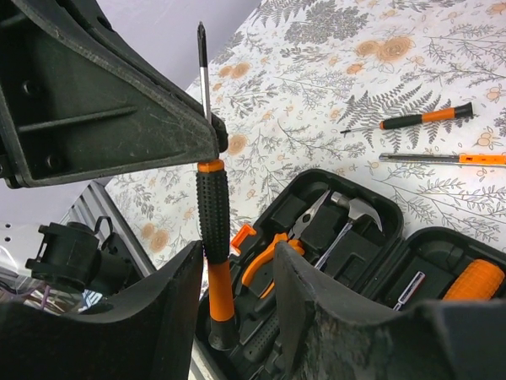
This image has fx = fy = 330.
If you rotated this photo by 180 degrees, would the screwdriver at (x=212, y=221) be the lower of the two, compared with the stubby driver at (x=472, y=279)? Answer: yes
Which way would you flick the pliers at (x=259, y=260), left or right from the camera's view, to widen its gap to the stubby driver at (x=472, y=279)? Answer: left
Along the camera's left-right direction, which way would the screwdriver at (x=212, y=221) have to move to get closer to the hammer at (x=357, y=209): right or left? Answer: right
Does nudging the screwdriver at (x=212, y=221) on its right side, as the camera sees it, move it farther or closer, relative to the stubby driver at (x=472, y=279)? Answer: farther
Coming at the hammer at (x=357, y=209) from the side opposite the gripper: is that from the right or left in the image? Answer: right
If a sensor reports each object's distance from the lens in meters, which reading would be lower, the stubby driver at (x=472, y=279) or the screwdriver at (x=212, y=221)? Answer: the screwdriver
